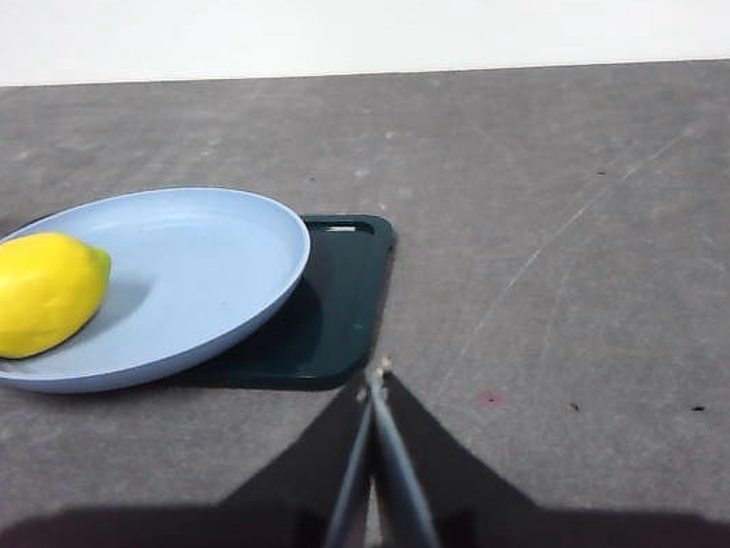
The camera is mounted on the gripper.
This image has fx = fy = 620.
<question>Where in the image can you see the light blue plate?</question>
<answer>(x=209, y=270)</answer>
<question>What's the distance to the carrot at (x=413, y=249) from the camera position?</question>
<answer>Carrot not found</answer>
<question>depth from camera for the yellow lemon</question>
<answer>303 millimetres</answer>
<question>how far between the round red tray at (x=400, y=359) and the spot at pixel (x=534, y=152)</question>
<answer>Not in the image</answer>
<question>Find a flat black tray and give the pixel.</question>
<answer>(x=335, y=296)</answer>
